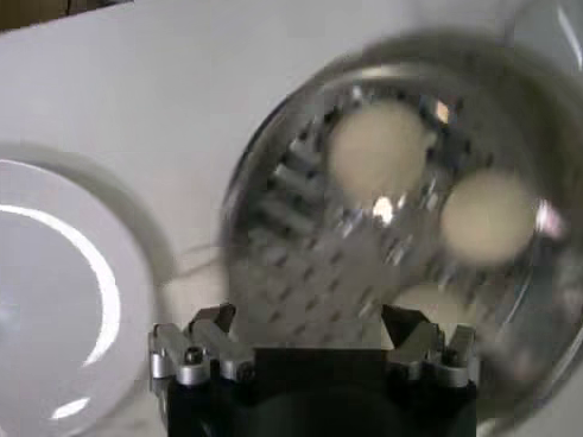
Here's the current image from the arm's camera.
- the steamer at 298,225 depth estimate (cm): 31.2
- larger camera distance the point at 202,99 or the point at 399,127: point at 202,99
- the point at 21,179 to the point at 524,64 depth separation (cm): 12.6
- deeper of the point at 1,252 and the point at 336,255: point at 1,252
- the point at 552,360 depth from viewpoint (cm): 29.1
